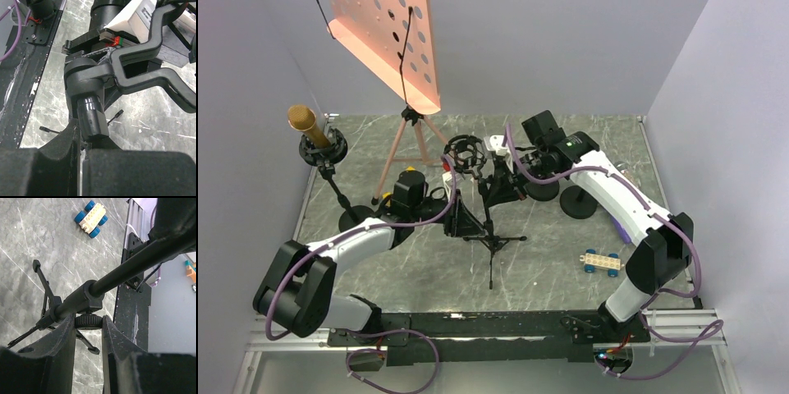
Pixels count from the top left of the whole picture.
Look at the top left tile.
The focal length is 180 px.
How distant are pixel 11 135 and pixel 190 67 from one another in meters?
0.441

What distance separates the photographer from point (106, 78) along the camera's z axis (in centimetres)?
10.8

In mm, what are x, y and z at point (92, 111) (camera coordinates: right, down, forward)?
(-3, 8, 99)

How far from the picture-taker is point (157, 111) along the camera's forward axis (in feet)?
1.279

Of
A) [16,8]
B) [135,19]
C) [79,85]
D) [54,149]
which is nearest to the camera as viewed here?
[54,149]

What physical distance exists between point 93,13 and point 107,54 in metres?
0.075

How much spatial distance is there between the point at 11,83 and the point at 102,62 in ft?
1.186

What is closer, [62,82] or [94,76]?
[94,76]

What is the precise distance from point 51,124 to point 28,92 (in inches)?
4.00

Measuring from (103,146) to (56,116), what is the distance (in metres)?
0.340

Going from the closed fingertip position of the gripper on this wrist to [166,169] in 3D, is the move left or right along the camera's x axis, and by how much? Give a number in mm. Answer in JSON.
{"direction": "right", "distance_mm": 22}

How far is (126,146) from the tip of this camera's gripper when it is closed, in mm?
251

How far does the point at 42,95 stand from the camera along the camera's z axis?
425 mm

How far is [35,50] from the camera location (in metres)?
0.459

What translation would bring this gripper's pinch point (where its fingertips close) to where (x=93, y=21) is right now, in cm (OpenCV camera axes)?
(0.5, -10.1, 4.4)

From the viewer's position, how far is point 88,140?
9.2cm

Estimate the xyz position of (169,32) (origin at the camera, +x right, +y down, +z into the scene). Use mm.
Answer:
(60, -55, 149)

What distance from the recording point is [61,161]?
0.141ft

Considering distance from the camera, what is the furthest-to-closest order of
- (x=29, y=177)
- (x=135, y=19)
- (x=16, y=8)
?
(x=16, y=8)
(x=135, y=19)
(x=29, y=177)

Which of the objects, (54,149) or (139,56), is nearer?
(54,149)

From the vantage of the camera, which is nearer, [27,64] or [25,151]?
[25,151]

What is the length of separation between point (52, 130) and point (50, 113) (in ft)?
0.130

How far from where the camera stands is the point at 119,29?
0.151 meters

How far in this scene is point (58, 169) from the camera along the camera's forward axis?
0.045 metres

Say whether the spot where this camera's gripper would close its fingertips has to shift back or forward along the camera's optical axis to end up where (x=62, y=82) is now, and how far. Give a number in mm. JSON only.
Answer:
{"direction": "forward", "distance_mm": 281}

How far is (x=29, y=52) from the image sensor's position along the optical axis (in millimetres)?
458

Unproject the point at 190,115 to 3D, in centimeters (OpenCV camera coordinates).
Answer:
(19.6, 3.7, 38.1)
